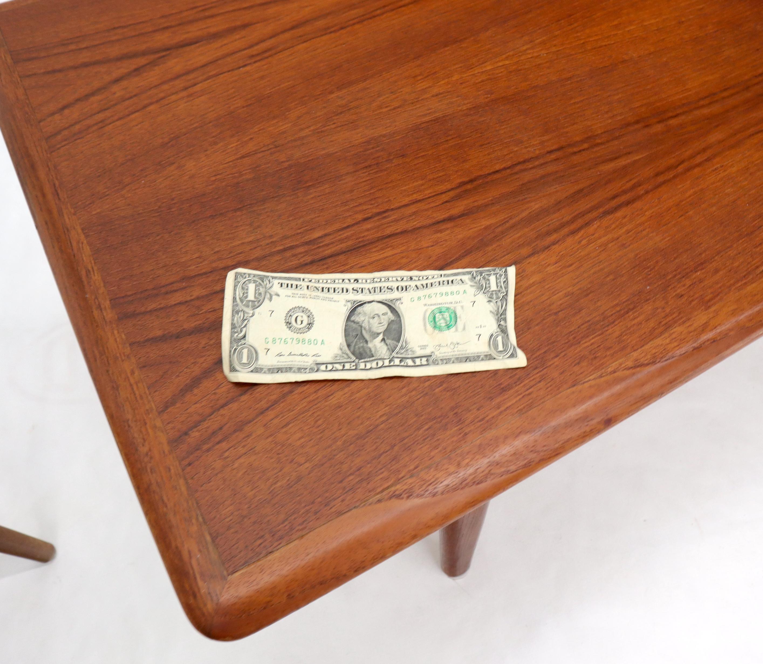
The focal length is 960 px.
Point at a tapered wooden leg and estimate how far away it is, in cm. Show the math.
Pixel: (461, 541)
Endpoints: (445, 573), (484, 503)
Size in pixels = sqrt((484 - 445)^2 + (573 - 503)^2) = 80 px
True size ≈ 6.0 cm
Depth = focal length * true size / size in pixels = 960 * 6.0 / 80 = 72.0 cm
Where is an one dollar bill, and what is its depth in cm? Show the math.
Pixel: (368, 323)
Endpoints: (224, 328), (513, 319)
Size in pixels = sqrt((513 - 224)^2 + (328 - 319)^2) = 289 px
True size ≈ 15.7 cm
Depth = focal length * true size / size in pixels = 960 * 15.7 / 289 = 52.2 cm
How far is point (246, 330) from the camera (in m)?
0.52
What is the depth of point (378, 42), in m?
0.65
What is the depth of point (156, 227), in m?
0.56
